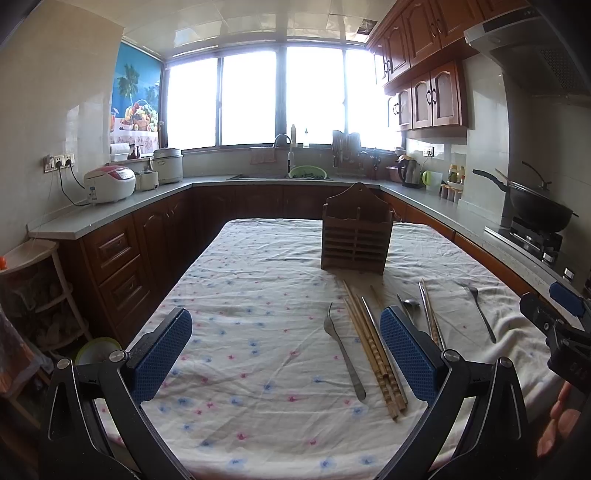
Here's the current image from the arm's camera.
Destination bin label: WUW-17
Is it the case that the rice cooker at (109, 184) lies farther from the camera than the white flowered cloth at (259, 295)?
Yes
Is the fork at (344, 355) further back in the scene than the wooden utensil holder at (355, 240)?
No
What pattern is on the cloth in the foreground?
It is white with small, scattered blue and pink marks that look like flowers.
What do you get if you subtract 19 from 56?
Subtracting 19 from 56 gives 37.
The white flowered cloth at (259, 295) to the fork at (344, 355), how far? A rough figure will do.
188 millimeters
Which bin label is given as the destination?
The destination bin label is WUW-17.
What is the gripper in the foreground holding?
Nothing, its jaws are empty
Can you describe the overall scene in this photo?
This is a kitchen with dark wooden cabinets, a pale countertop and bright windows at the back. In front is a cloth-covered surface with chopsticks, metal cutlery and a brown wooden holder on it. A dark wok sits on the stove at the right.
